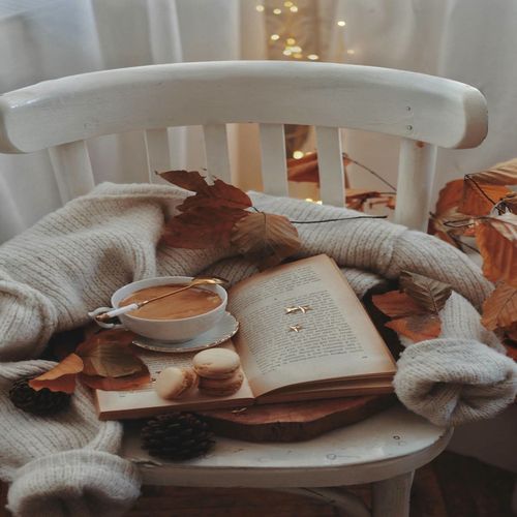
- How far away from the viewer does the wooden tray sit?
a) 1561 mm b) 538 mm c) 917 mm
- c
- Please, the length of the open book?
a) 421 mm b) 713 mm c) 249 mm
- c
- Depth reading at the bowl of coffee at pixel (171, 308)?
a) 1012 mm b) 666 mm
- a
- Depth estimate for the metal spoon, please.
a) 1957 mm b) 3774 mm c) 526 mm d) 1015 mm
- d
